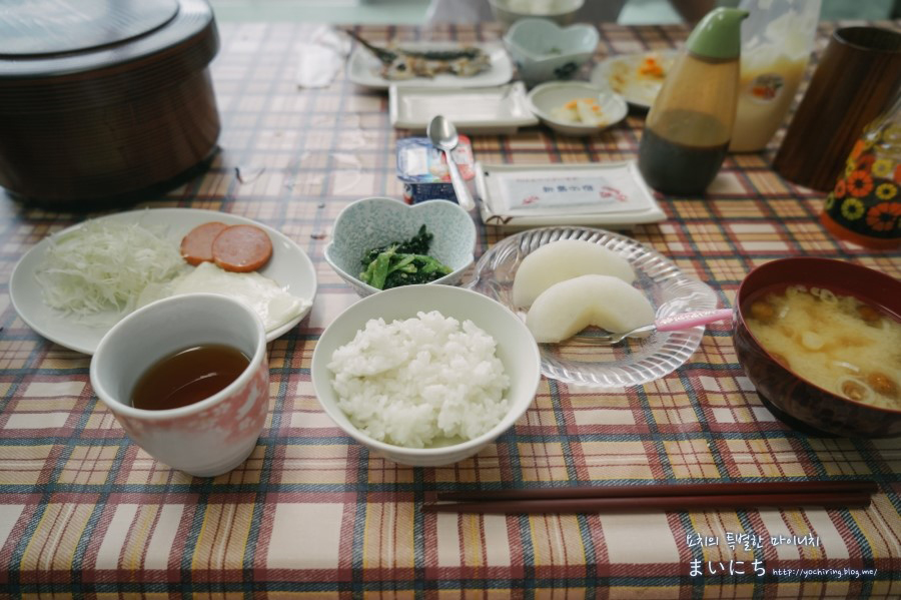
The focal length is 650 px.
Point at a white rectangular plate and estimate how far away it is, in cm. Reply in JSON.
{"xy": [546, 194], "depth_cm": 49.1}
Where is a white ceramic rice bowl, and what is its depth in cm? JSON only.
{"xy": [446, 305], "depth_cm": 36.2}
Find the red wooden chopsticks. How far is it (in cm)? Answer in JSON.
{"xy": [663, 497], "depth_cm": 31.7}
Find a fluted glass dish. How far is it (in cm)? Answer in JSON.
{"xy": [582, 346], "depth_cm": 38.6}
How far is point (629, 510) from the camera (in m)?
0.314
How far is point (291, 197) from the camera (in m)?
0.511
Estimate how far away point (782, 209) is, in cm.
51.1
